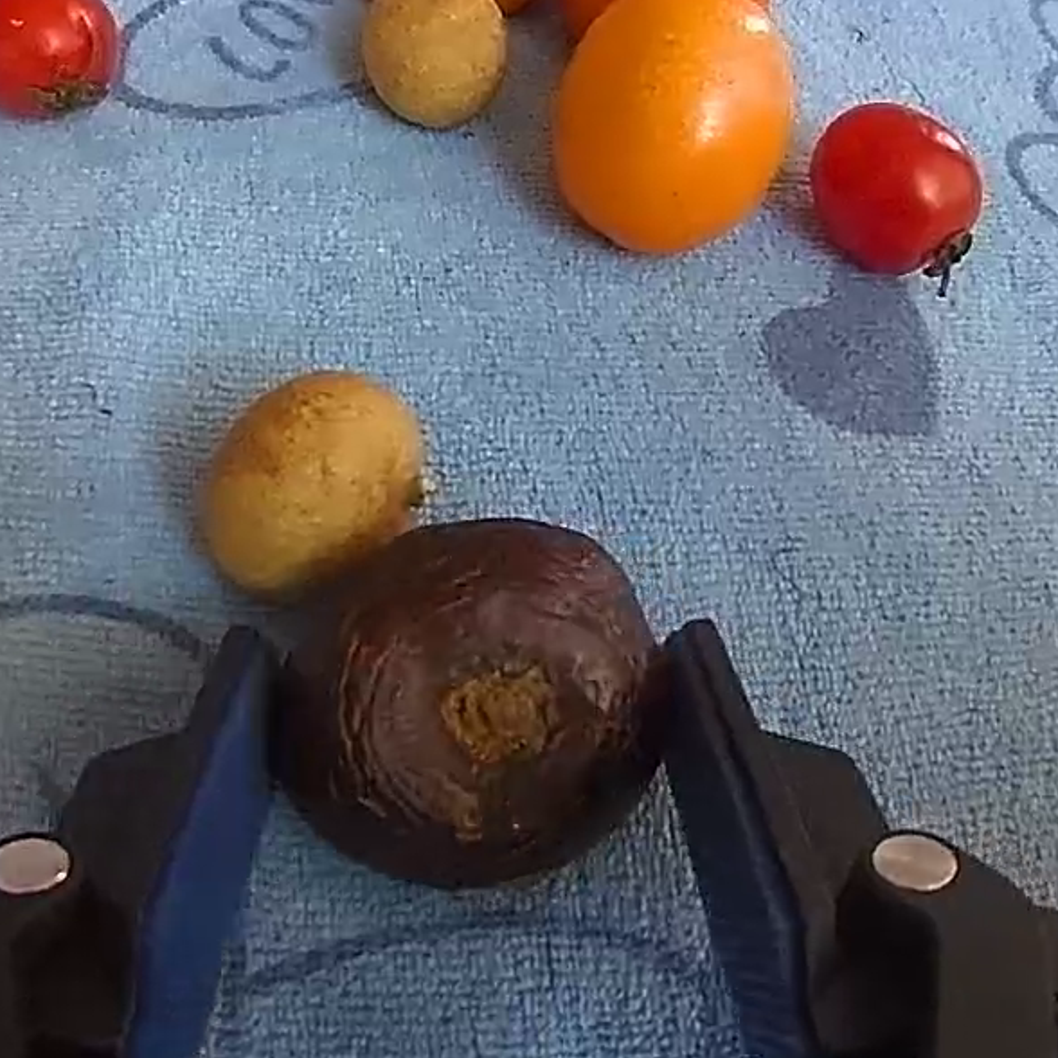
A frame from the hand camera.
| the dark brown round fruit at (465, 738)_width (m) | 0.035 |
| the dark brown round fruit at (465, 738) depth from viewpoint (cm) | 10.4 |
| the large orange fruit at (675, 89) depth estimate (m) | 0.156 |
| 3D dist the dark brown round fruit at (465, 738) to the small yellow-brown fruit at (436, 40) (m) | 0.117 |
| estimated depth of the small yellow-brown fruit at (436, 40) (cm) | 17.8 |
